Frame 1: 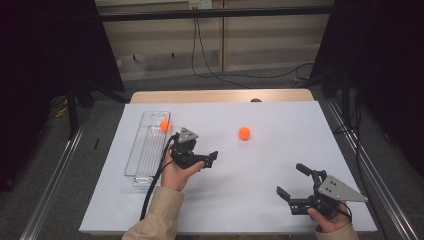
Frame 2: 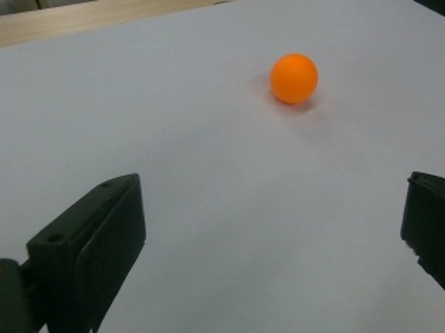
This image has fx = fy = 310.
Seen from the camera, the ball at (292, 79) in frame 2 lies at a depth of 9.5 inches.
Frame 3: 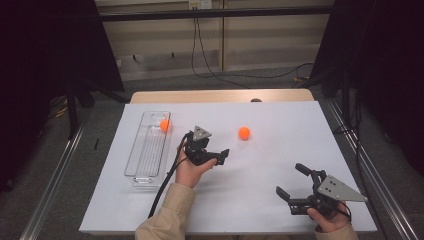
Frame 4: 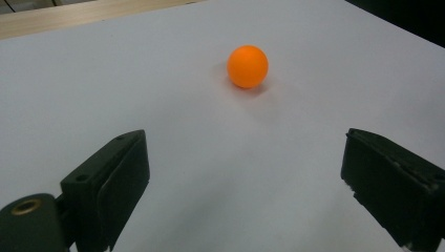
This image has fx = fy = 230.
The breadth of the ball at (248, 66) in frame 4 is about 1.5 inches.
